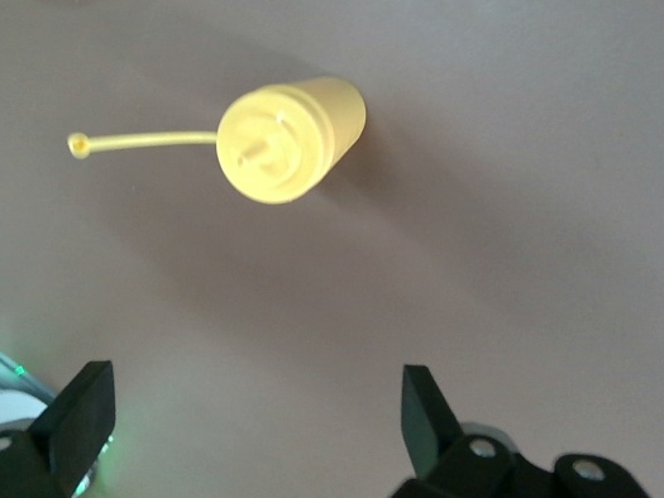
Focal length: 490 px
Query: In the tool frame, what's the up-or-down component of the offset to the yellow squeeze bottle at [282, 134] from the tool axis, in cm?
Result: 8.1 cm up
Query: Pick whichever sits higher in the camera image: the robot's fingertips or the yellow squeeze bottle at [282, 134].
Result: the yellow squeeze bottle at [282, 134]
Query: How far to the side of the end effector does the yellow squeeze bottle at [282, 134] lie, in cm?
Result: 0.5 cm to the right
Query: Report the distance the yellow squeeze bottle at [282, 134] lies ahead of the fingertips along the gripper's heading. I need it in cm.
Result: 9.8 cm
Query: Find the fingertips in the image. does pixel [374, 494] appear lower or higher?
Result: lower
